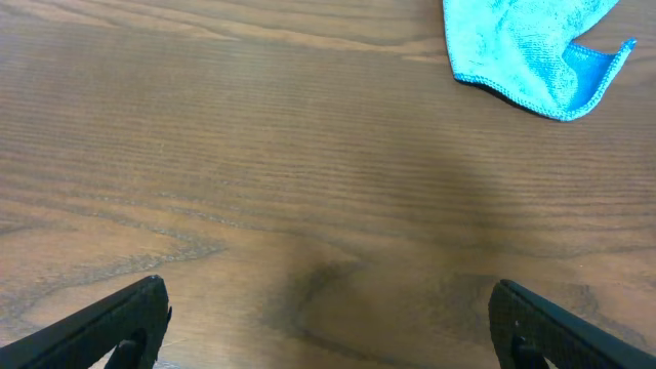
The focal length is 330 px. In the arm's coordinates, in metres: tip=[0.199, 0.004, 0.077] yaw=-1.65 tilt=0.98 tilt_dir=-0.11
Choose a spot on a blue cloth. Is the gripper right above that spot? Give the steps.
Blue cloth: pixel (521, 55)
Spot straight below the gripper: (316, 341)
Error right in the image ~ 0.165 m
Error up in the image ~ 0.216 m
Image right, in the arm's axes = (cos(yaw), sin(yaw)) = (cos(-1.65), sin(-1.65)) = (-0.079, -0.997)
Image up, in the arm's axes = (-sin(yaw), cos(yaw)) = (0.997, -0.079)
Move = error right * image right + error up * image up = 0.165 * (-0.079, -0.997) + 0.216 * (0.997, -0.079) = (0.202, -0.182) m
Goal = tip + move = (0.199, 0.004) + (0.202, -0.182) = (0.401, -0.178) m
Length of the move = sqrt(0.202**2 + (-0.182)**2) = 0.272 m
Lined up (within 0.02 m)? 0.272 >= 0.02, so no
